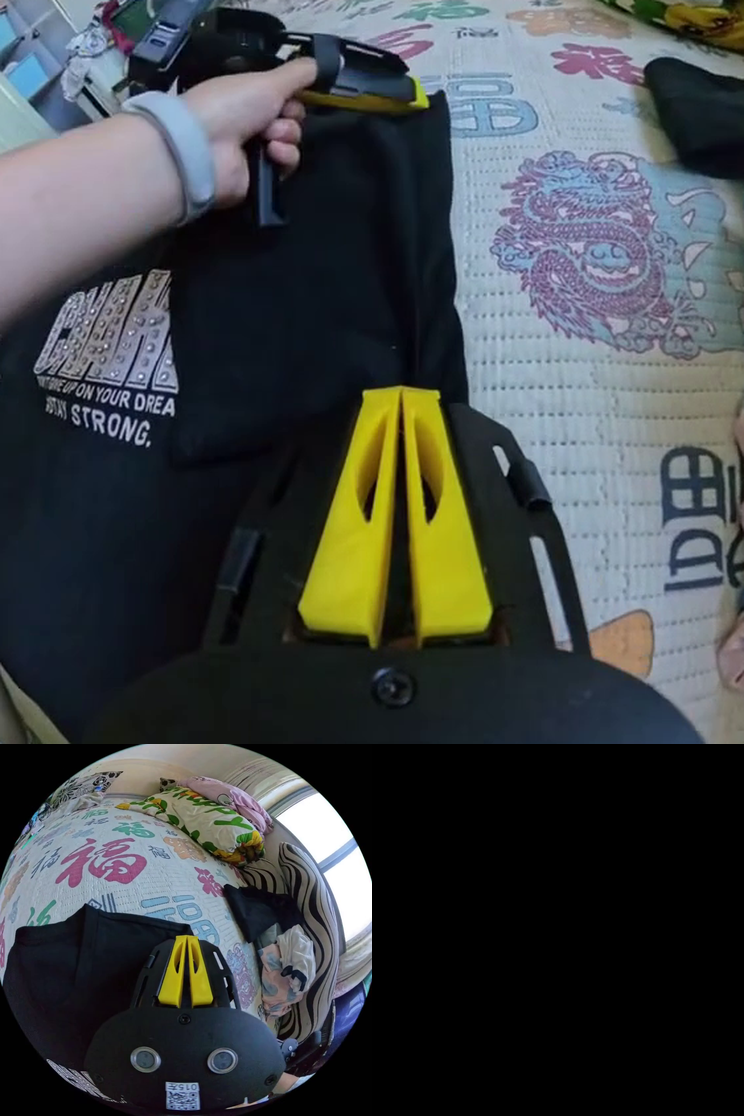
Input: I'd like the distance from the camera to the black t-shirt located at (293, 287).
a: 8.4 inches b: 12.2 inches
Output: a: 8.4 inches
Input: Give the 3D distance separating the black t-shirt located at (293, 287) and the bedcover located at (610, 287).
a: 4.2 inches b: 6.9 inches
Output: b: 6.9 inches
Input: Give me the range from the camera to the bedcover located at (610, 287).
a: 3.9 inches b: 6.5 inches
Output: b: 6.5 inches
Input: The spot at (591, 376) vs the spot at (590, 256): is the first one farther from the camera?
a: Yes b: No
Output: b: No
